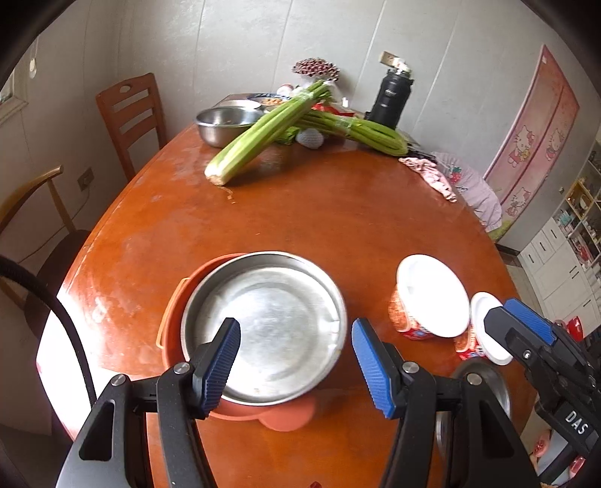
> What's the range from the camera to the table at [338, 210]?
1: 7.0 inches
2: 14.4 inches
2
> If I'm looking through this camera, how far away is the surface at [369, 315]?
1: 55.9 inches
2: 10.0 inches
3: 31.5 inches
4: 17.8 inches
2
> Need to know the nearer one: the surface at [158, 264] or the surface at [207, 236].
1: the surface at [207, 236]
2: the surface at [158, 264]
2
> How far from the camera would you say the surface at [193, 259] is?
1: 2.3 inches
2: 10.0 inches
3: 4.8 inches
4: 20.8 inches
2
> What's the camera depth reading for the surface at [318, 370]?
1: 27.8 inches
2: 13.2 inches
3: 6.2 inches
3
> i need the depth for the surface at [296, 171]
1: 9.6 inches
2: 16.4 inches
2
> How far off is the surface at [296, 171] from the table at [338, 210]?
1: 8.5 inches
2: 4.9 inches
2
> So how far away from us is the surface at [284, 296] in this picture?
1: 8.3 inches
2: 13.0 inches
1
